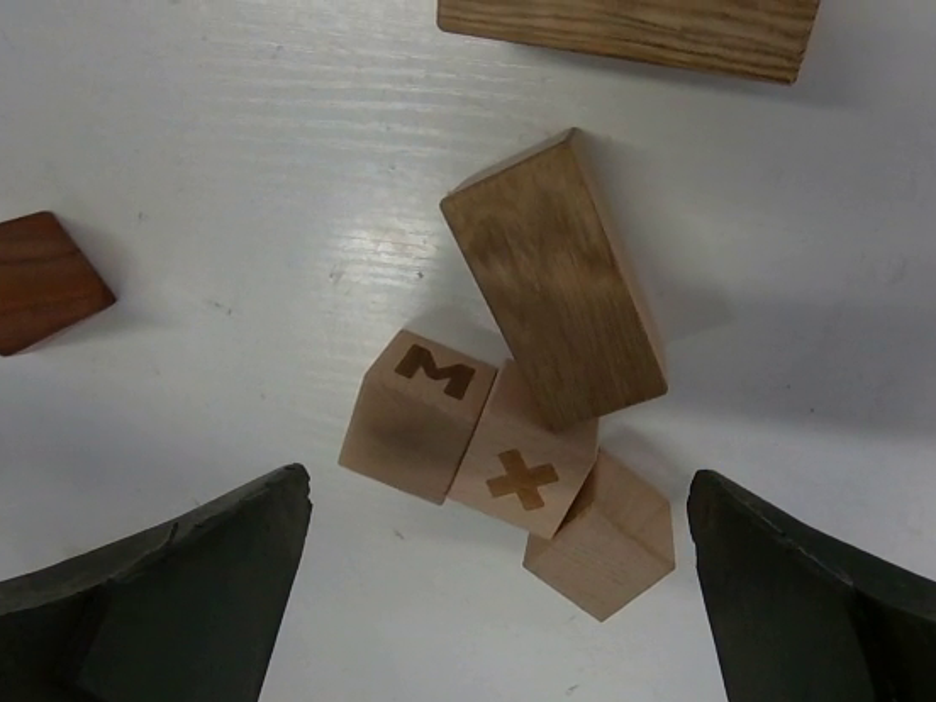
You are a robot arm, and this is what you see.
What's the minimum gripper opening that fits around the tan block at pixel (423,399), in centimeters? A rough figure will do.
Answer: 3 cm
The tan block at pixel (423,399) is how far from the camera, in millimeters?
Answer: 161 mm
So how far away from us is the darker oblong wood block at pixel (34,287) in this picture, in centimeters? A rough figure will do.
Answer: 17 cm
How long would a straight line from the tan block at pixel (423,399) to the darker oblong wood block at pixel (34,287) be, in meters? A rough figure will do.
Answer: 0.11 m
